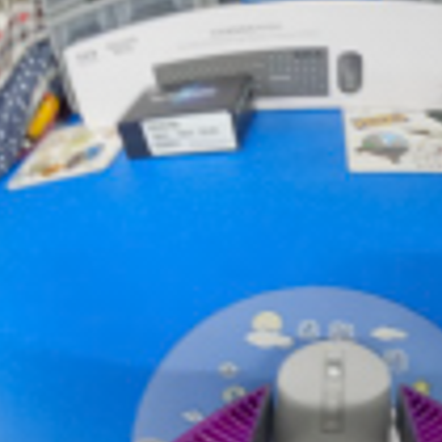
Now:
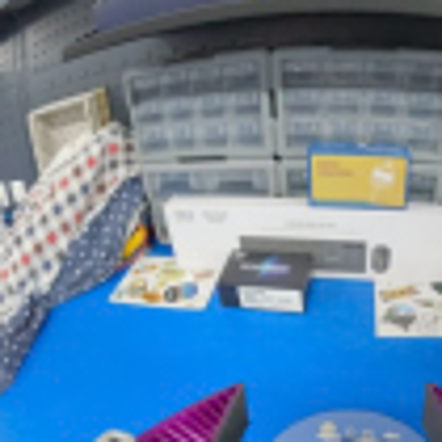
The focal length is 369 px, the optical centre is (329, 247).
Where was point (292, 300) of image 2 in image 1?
[219, 130]
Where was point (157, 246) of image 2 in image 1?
[70, 116]
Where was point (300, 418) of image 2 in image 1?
[222, 307]
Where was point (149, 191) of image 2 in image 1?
[56, 49]
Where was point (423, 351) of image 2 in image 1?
[425, 191]
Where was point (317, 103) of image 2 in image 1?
out of view
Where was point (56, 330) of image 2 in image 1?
out of view
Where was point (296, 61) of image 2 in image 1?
out of view
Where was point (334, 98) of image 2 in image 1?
out of view
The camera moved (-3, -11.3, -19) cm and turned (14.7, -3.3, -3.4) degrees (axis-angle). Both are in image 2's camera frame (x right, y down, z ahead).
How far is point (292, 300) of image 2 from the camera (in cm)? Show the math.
Match in image 1: (219, 130)
Lens distortion: too large to triangulate
Estimated depth ≈ 57.0 cm
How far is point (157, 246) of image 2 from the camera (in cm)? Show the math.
Match in image 1: (70, 116)
Lens distortion: too large to triangulate
Estimated depth ≈ 75.2 cm
